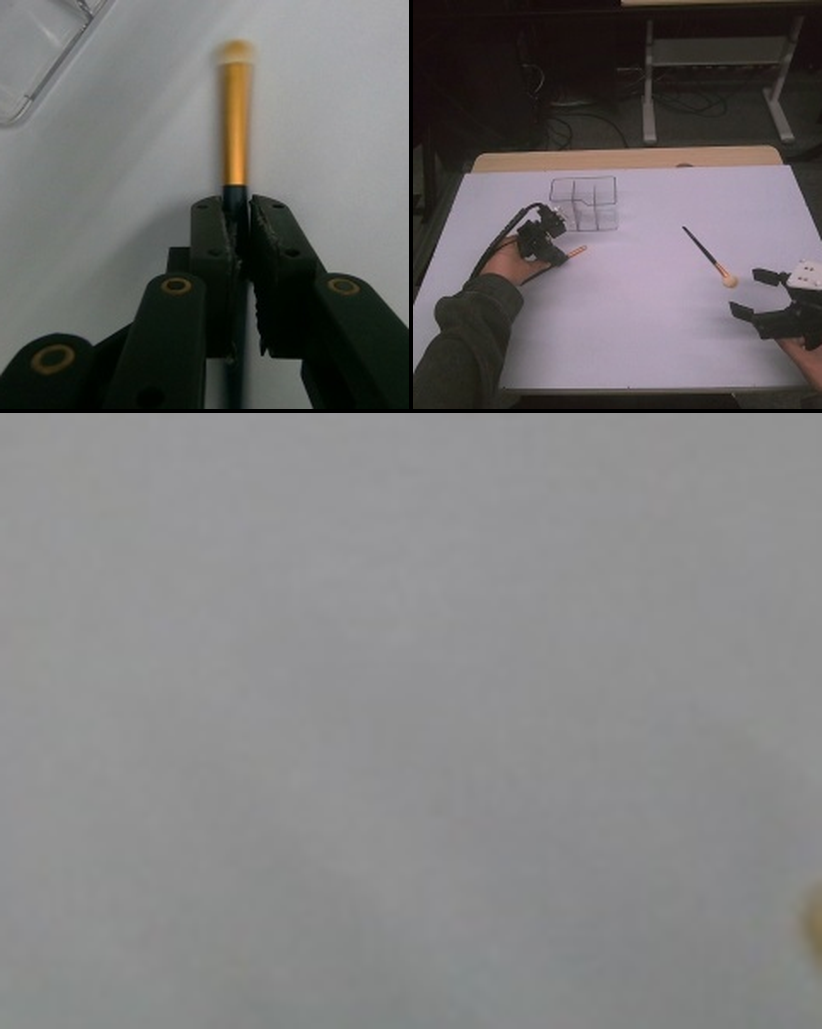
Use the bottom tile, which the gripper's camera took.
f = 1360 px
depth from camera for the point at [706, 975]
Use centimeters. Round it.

I'd estimate 19 centimeters.

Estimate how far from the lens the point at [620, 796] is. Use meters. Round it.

0.21 meters.

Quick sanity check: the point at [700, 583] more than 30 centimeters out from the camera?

no

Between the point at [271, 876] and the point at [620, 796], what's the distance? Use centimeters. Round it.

About 5 centimeters.

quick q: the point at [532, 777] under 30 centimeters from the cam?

yes

